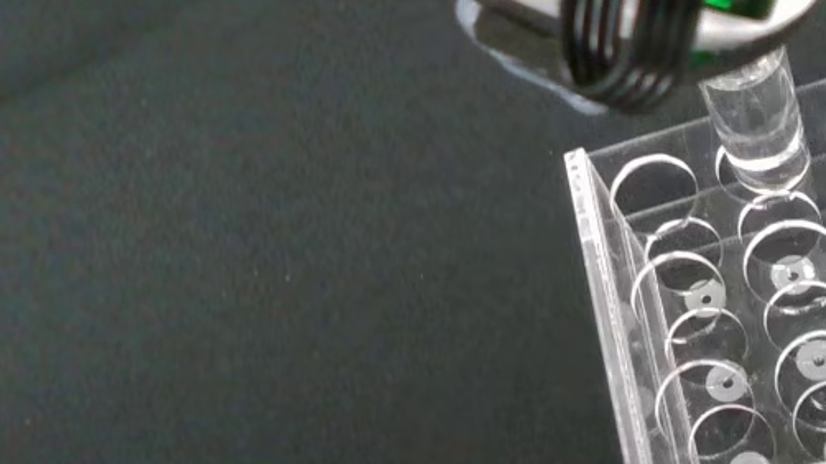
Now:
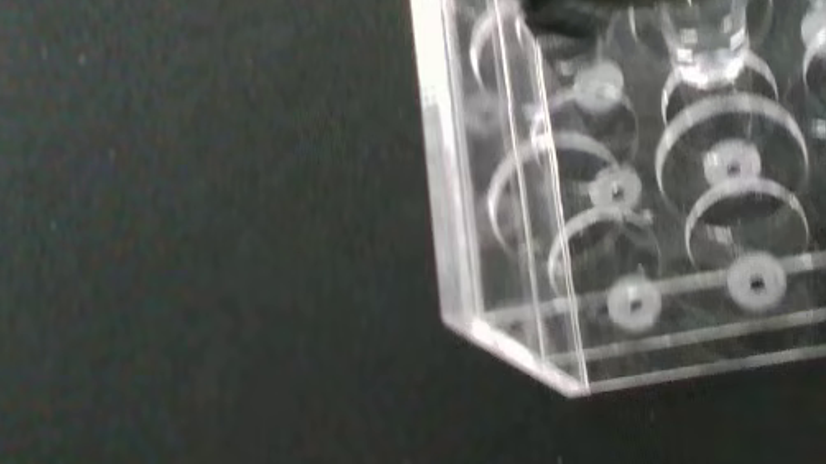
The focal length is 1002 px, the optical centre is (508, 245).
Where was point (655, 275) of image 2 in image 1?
[770, 452]
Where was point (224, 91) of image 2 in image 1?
[404, 301]
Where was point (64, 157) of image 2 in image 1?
[277, 357]
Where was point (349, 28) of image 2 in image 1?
[501, 250]
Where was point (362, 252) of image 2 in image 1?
[523, 430]
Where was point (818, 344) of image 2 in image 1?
out of view
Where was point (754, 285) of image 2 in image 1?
out of view
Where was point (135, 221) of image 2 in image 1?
[337, 408]
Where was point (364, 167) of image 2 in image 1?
[520, 361]
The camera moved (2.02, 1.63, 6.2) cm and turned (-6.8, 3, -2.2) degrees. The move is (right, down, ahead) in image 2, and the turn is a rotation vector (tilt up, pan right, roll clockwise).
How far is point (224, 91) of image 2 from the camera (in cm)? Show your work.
Same point in image 1: (404, 301)
Lens distortion: small
With the camera's turn undone = (404, 301) rotated by (6.8, -3, 2.2) degrees = (351, 177)
Shift in x = 351 − 224 = 127 px
Pixels from centre = 351 − 508 = -157 px
Depth = (focal length × move right − pixels from centre × move ahead) / shift = (1002 × 2.02 − (-157) × 6.2) / 127 = (2024.04 − (-973.4)) / 127 = 2997.44 / 127 = 23.6 cm
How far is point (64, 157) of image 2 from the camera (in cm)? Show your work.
Same point in image 1: (277, 357)
Lens distortion: small
With the camera's turn undone = (277, 357) rotated by (6.8, -3, 2.2) degrees = (221, 228)
Shift in x = 221 − 64 = 157 px
Pixels from centre = 221 − 508 = -287 px
Depth = (focal length × move right − pixels from centre × move ahead) / shift = (1002 × 2.02 − (-287) × 6.2) / 157 = (2024.04 − (-1779.4)) / 157 = 3803.44 / 157 = 24.2 cm
